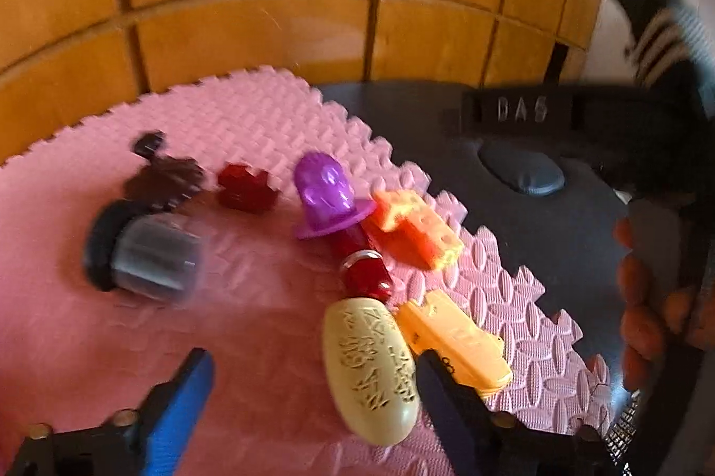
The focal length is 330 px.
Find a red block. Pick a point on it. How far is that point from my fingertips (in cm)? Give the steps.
Where the fingertips would meet: pixel (312, 349), depth ≈ 13.1 cm
Red block: pixel (244, 187), depth ≈ 21.8 cm
Forward = object depth − fingertip depth = 21.8 − 13.1 = 8.7 cm
Right of the fingertips ≈ -4.8 cm
Down from the fingertips ≈ -8.8 cm
Straight-line distance = √(forward² + right² + down²) = √(8.7² + (-4.8)² + (-8.8)²) = 13.3 cm
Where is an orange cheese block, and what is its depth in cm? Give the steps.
Pixel: (413, 225)
Edge pixels: (374, 192), (457, 258)
Size in pixels = √((457 − 374)² + (258 − 192)²) = 106 px
Physical size ≈ 7.0 cm
Depth = focal length × physical size / size in pixels = 330 × 7.0 / 106 = 21.8 cm
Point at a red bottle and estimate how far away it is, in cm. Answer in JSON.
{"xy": [365, 265], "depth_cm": 18.1}
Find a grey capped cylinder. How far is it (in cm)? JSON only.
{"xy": [146, 252], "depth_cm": 15.6}
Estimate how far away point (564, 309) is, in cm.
19.3
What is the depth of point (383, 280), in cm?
17.6
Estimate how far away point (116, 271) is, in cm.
15.5
